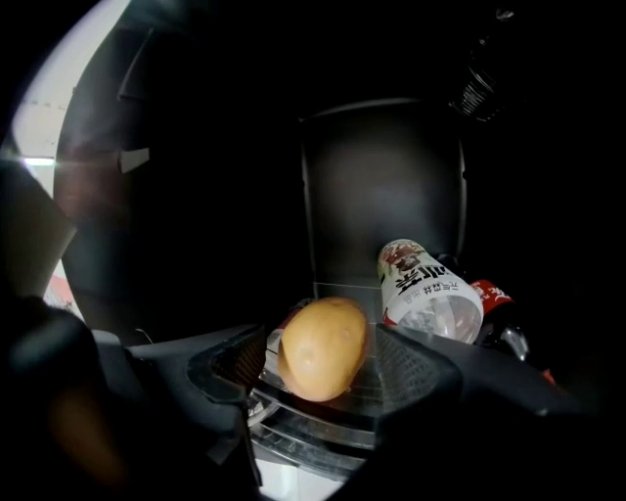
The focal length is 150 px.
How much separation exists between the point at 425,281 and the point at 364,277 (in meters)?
0.179

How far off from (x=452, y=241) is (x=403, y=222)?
0.300 feet

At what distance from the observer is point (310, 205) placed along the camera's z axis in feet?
0.943

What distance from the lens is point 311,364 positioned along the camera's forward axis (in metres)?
0.071

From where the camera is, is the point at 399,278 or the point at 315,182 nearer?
the point at 399,278

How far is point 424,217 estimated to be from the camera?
207mm

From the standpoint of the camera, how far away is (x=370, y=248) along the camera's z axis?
0.838ft

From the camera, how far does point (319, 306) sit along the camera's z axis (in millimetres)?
99

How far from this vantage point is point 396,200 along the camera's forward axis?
0.221 metres

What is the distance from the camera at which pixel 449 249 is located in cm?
19.8

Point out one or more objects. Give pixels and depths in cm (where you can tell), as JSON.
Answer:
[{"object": "potato", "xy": [324, 347], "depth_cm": 7.5}, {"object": "shelf", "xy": [312, 424]}]

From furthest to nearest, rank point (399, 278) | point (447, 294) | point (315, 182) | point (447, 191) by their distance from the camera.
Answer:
point (315, 182) → point (447, 191) → point (399, 278) → point (447, 294)

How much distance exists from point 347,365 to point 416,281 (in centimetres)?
8.0

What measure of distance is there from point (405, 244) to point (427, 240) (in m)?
0.053

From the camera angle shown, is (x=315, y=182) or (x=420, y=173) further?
(x=315, y=182)

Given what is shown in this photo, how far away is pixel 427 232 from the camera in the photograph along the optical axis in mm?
209

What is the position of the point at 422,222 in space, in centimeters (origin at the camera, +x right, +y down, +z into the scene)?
(17.6, -4.9, 21.0)

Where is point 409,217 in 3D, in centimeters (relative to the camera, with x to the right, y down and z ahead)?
(15.6, -5.8, 21.8)
